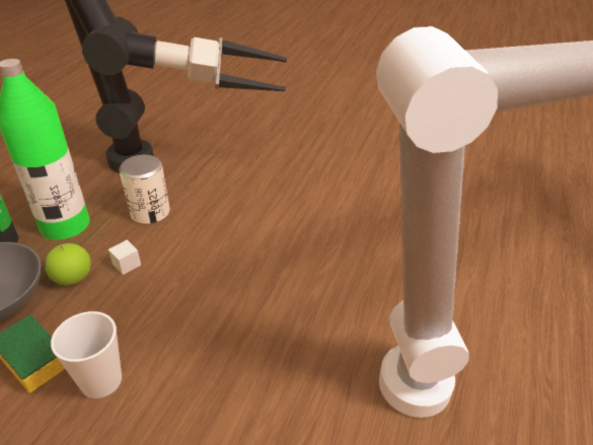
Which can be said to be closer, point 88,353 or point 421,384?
point 421,384

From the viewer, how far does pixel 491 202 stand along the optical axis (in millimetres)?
1052

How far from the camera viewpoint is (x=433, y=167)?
0.455m

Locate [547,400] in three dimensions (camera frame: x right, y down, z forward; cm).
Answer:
(33.9, 24.1, 71.5)

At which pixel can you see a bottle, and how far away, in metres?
(40, 154), 0.841 metres

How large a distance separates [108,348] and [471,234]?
0.654 m

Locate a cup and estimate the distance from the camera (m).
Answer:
(86,343), 0.717 m

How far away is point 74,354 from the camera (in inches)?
27.82

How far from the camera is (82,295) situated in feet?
2.784

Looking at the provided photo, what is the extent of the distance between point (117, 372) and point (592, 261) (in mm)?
799

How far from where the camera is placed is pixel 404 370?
0.679m

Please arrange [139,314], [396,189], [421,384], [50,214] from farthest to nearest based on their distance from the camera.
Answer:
1. [396,189]
2. [50,214]
3. [139,314]
4. [421,384]

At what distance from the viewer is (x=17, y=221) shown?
98.7cm

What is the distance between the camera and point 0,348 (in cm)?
72.5

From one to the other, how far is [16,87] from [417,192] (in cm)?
63.6

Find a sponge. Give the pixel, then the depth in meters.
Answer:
(27, 353), 0.719 meters

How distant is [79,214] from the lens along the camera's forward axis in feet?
3.113

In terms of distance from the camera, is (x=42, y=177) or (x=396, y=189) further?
(x=396, y=189)

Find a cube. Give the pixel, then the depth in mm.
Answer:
[125,256], 869 mm

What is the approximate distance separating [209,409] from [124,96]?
62.8cm

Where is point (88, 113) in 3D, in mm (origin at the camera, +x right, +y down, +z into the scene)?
(-513, -270, 1308)
